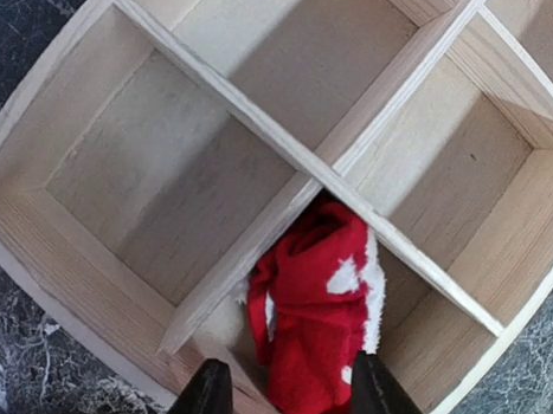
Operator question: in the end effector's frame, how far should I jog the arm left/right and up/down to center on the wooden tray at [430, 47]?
3.8 centimeters to the right, 7.0 centimeters up
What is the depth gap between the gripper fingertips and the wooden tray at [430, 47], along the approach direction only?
4.5 centimeters
